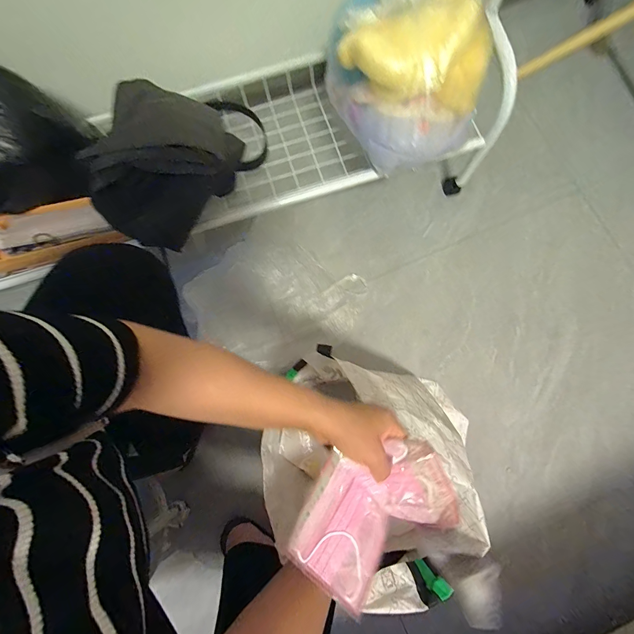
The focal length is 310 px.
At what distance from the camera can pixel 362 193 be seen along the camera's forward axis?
747 mm

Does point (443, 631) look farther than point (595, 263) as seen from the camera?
No

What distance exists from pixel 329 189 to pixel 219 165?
199 mm

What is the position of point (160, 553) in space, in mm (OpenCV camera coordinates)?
(-298, 451, 584)

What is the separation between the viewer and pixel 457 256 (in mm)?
735

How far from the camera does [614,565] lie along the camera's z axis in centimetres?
58.4

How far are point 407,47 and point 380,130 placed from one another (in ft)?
0.337

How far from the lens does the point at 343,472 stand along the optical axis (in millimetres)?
353

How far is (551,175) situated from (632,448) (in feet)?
2.102

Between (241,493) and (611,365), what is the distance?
858mm

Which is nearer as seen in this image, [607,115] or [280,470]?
[280,470]

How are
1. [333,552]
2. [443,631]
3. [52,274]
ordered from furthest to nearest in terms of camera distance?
[443,631] → [52,274] → [333,552]

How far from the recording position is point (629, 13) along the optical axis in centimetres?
68.5

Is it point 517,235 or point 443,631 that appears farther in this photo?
point 517,235

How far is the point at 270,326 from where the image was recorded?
0.697 m

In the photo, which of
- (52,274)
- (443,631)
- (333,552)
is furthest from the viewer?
(443,631)

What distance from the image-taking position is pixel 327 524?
329mm

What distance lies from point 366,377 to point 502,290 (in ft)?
1.444

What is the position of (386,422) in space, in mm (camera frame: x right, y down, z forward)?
(76, 115, 335)

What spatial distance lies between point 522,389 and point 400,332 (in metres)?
0.281

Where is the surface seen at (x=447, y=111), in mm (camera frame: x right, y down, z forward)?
(203, -320, 477)

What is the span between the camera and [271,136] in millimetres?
643

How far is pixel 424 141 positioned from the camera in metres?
0.496
